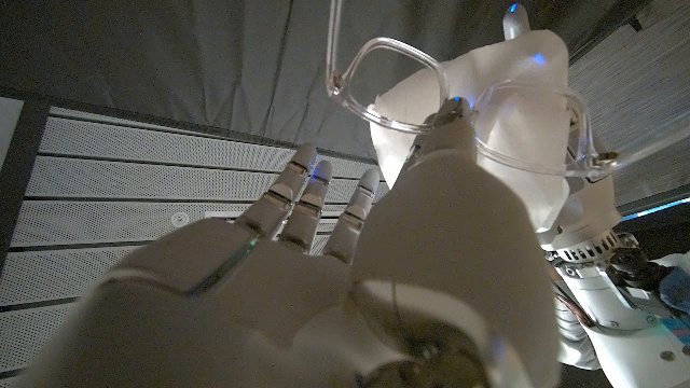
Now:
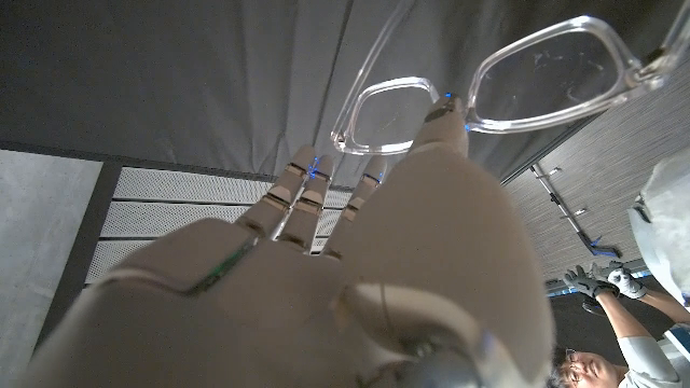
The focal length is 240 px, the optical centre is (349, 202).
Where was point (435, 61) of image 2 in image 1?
[395, 13]
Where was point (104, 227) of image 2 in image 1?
[30, 185]
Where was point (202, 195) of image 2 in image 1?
[152, 154]
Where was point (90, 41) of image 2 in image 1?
out of view
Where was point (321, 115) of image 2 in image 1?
[280, 63]
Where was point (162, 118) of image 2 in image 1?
[91, 49]
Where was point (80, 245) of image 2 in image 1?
[0, 204]
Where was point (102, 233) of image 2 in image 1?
[29, 191]
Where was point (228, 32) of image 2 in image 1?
out of view
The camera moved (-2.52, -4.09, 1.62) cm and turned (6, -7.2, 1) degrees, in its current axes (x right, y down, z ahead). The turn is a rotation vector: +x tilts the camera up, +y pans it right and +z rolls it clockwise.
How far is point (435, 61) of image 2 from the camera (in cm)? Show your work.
Same point in image 1: (395, 13)
Lens distortion: small, but non-square pixels can throw off triangulation
Depth by eye ≈ 51.5 cm
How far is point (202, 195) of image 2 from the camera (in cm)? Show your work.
Same point in image 1: (152, 154)
Lens distortion: small
With the camera's turn undone = (152, 154) rotated by (-6, 7.2, -1) degrees = (200, 186)
Parallax in y = 186 − 195 = -9 px, too small to triangulate
Depth by eye ≈ 136.1 cm
